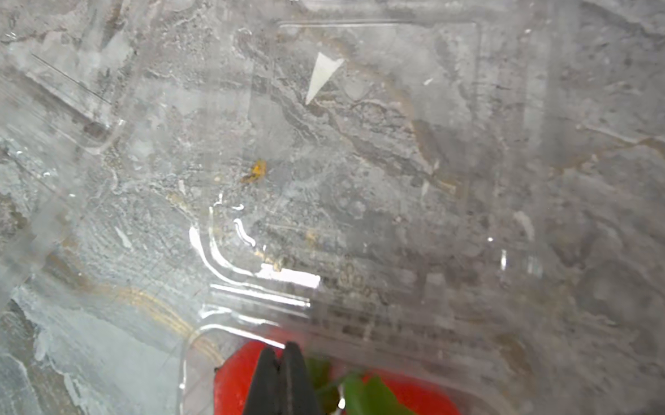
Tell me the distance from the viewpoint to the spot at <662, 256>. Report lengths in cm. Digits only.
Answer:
12.6
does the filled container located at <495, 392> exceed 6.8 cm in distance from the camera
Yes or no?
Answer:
yes
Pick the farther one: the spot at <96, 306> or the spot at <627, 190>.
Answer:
spot at <96, 306>
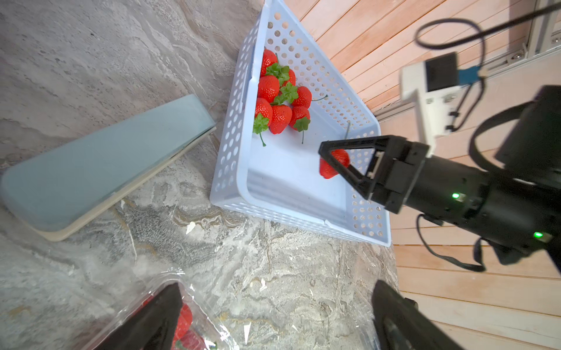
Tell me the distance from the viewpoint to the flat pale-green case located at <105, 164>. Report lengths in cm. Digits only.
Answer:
11.8
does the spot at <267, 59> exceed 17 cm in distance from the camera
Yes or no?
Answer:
yes
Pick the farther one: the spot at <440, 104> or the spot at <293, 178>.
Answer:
spot at <293, 178>
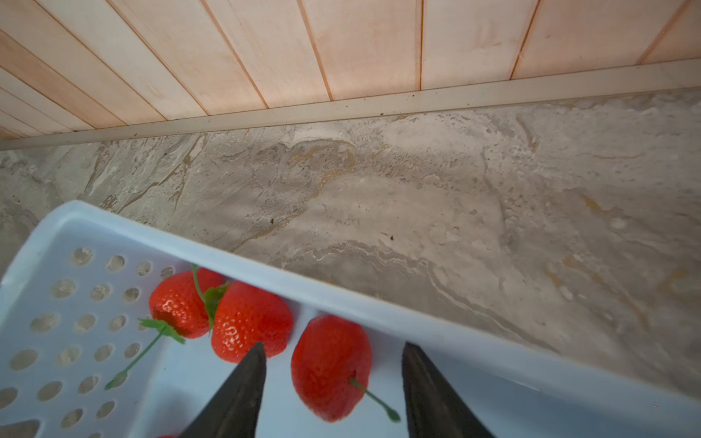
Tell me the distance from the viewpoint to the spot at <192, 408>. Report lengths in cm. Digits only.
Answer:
14.5
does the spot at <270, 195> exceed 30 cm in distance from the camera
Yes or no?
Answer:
no
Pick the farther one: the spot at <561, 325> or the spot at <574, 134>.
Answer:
spot at <574, 134>
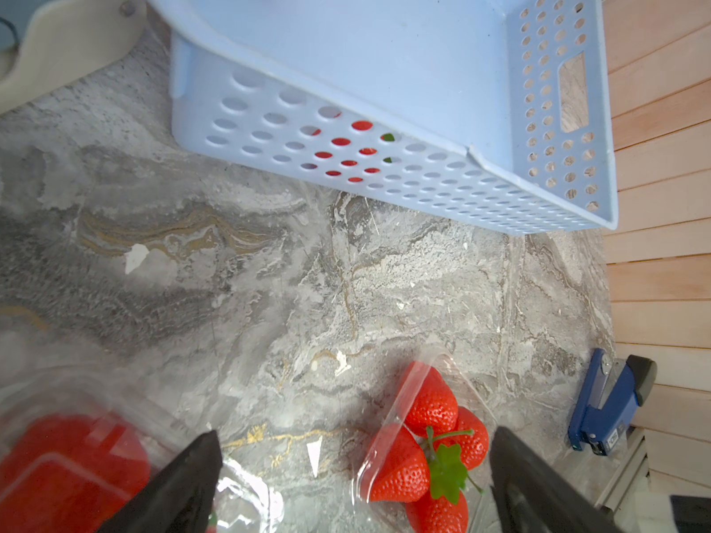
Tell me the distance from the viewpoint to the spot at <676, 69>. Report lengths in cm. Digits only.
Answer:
46.4
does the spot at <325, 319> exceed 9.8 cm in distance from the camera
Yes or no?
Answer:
yes
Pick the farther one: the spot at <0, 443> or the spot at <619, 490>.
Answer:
spot at <619, 490>
